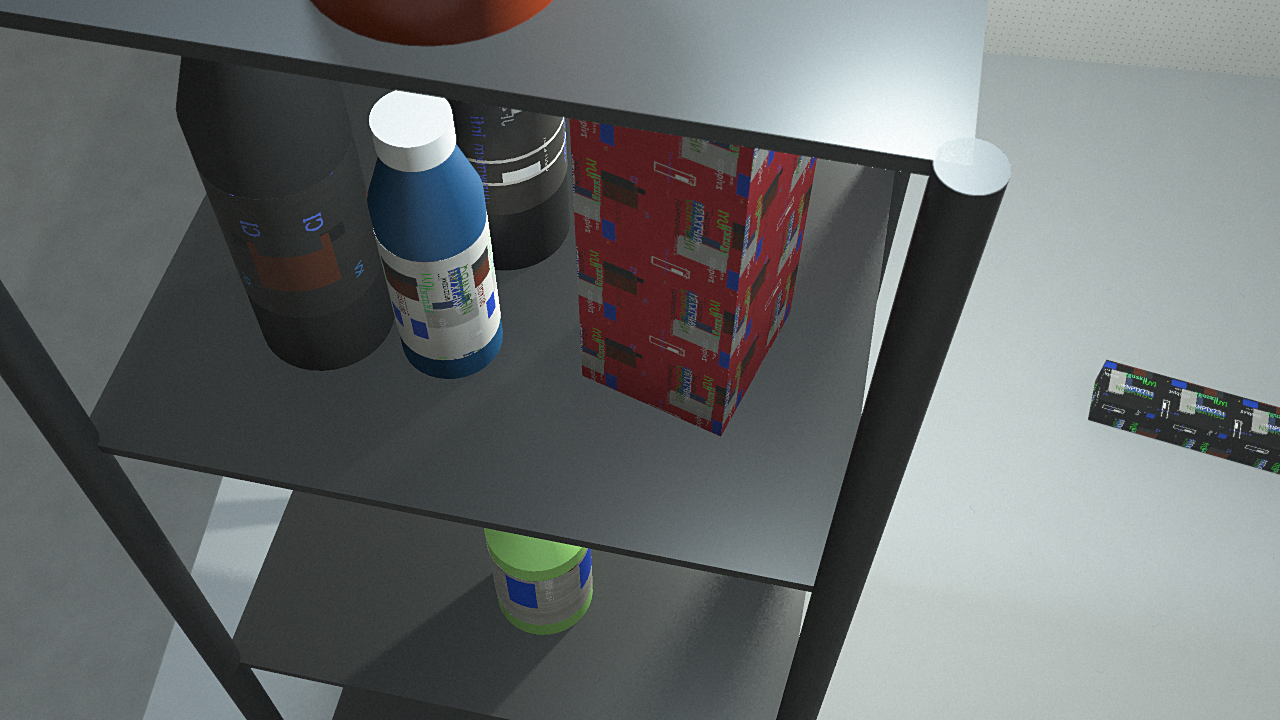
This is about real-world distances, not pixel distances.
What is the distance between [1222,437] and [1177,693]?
9.01 inches

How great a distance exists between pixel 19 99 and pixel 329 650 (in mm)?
2066

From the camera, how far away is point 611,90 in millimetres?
335

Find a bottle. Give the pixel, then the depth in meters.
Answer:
(433, 238), 0.503 meters

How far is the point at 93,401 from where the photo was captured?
210.1 centimetres

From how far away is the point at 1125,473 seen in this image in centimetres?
113.7

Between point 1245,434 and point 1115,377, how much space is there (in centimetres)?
11.4

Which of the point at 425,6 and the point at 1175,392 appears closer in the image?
the point at 425,6

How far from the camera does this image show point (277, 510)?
1.110 m

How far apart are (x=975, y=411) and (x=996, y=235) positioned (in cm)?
20.7

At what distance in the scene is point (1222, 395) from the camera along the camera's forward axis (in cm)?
114.0

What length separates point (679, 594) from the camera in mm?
796

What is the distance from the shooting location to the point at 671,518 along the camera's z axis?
546mm

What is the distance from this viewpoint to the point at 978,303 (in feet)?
4.060

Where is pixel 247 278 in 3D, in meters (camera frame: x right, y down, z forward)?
(-0.161, -0.033, 0.541)

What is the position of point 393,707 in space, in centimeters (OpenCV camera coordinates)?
(-18.8, 26.6, 101.0)

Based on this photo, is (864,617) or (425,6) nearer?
(425,6)
